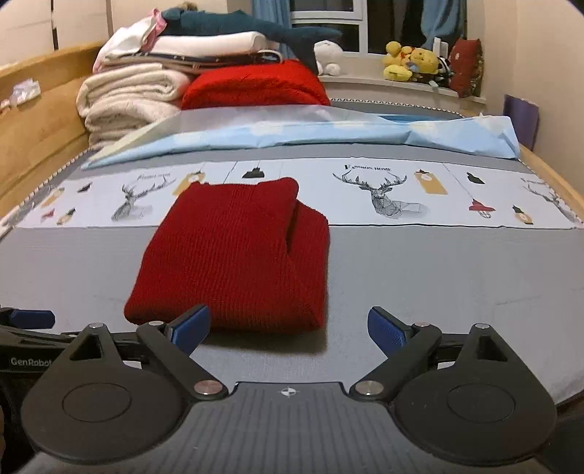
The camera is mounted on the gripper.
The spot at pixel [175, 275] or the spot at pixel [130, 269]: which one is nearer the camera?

The spot at pixel [175, 275].

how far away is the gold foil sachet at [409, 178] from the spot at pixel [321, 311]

There isn't a gold foil sachet in this view.

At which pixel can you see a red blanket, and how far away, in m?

[255, 87], 0.880 meters

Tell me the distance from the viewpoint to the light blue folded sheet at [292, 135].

0.889 meters.

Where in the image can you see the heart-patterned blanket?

I can't answer that: there isn't a heart-patterned blanket in the photo.

